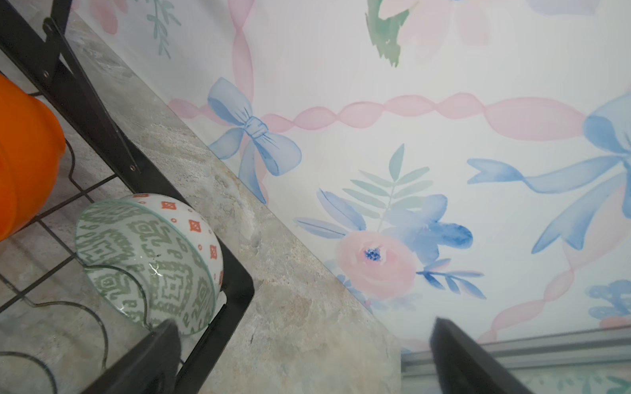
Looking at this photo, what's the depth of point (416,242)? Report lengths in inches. approximately 15.5 inches
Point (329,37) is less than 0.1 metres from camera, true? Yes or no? no
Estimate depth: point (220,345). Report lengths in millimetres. approximately 220 millimetres
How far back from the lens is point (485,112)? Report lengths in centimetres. approximately 27.5 centimetres
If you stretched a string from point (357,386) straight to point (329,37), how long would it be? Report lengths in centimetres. approximately 43.9 centimetres
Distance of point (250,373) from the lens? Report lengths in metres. approximately 0.298 metres
